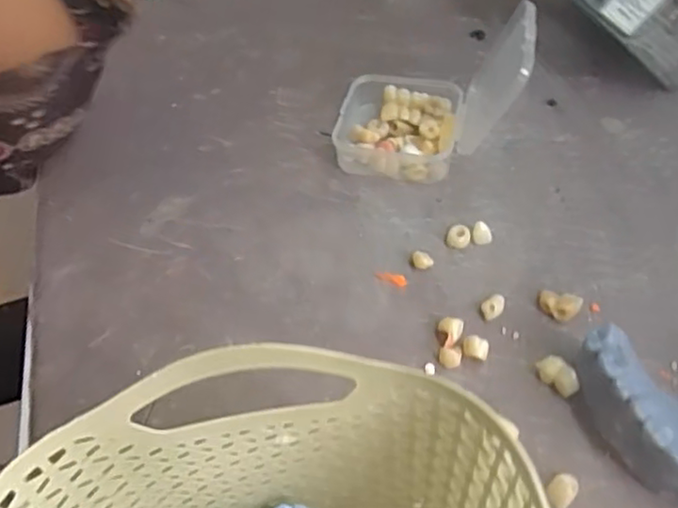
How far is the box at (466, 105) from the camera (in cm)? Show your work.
Opposite edges: (335, 156), (534, 62)
Physical span: about 9.9 cm
Apparent span = sqrt((534 - 335)^2 + (156 - 62)^2) = 220 px
Focal length: about 650 px
Depth = focal length * physical span / apparent span = 650 * 9.9 / 220 = 29.2 cm
